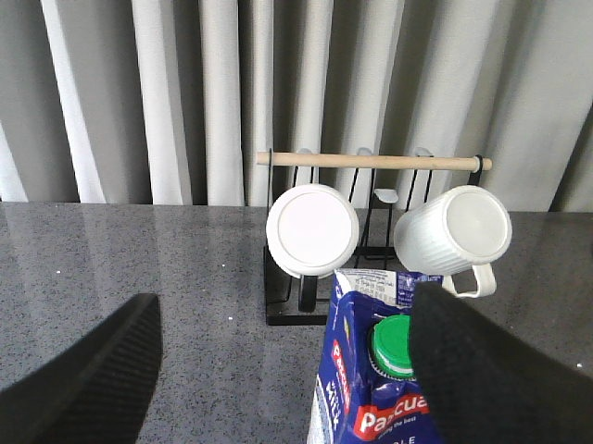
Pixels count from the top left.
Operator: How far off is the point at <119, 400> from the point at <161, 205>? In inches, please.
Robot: Somewhere around 24.9 inches.
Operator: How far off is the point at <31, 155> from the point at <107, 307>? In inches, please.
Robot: Somewhere around 11.3 inches.
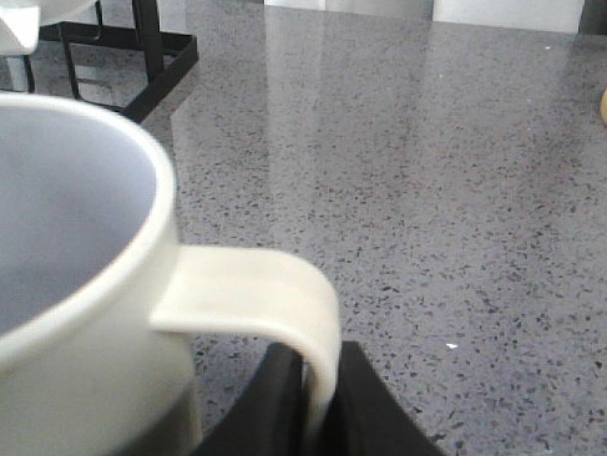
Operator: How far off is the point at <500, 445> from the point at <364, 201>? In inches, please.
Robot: Somewhere around 5.0 inches.
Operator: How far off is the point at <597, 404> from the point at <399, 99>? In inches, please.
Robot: Somewhere around 8.6 inches.
